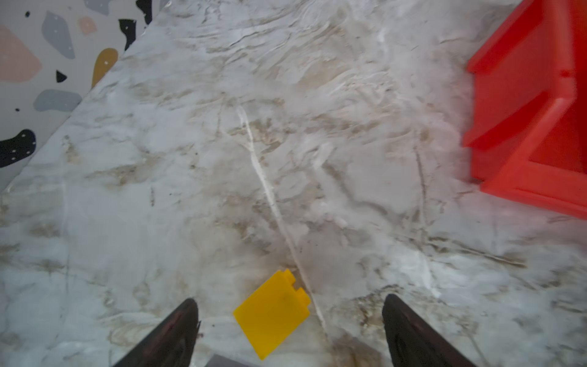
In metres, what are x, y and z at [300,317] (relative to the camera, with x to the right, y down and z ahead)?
(0.007, 0.072, 0.129)

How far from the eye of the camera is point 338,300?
0.525ft

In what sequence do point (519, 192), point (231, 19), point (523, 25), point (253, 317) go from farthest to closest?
point (231, 19), point (523, 25), point (519, 192), point (253, 317)

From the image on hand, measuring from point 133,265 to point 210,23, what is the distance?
261 millimetres

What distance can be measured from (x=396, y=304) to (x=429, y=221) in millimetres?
123

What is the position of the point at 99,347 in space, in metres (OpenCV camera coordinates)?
(-0.141, 0.105, 0.151)

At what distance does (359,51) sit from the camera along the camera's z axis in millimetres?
234

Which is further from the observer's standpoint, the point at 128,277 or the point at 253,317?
the point at 128,277

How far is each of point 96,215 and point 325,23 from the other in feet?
1.003

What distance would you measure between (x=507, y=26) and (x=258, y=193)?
26.1cm

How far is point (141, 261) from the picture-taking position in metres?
0.168

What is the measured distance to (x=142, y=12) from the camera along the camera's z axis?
0.976 ft

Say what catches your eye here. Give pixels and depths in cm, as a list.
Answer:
- tabletop (286, 142): 20.0 cm
- small yellow brick (271, 312): 13.0 cm

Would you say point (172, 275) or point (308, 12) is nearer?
point (172, 275)

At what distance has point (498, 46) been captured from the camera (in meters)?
0.191

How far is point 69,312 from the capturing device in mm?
158

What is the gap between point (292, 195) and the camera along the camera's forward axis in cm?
18.5

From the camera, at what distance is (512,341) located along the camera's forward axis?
5.98 inches
